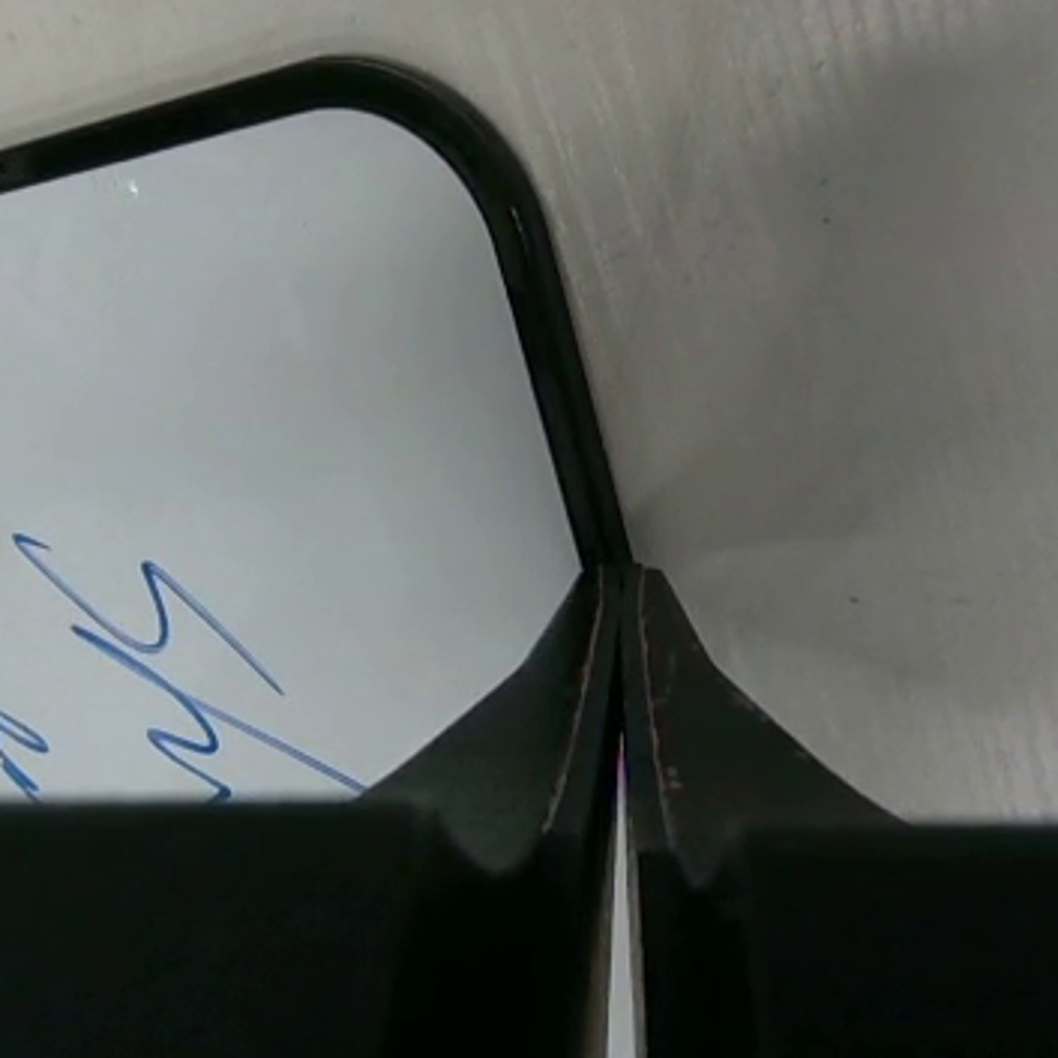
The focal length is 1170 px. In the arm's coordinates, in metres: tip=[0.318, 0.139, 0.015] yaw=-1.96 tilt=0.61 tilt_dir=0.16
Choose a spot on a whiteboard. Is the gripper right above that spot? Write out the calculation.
Whiteboard: pixel (124, 481)
Going straight down, the gripper lands at: (635, 582)
Gap right in the image ~ -0.083 m
Gap up in the image ~ 0.004 m
Image right, in the arm's axes = (cos(yaw), sin(yaw)) = (cos(-1.96), sin(-1.96)) = (-0.379, -0.925)
Image up, in the arm's axes = (-sin(yaw), cos(yaw)) = (0.925, -0.379)
Move = gap right * image right + gap up * image up = -0.083 * (-0.379, -0.925) + 0.004 * (0.925, -0.379) = (0.035, 0.075) m
New position = tip + move = (0.318, 0.139) + (0.035, 0.075) = (0.353, 0.214) m
Length of the move = sqrt(0.035**2 + 0.075**2) = 0.083 m
Lined up (within 0.02 m)? 0.083 >= 0.02, so no
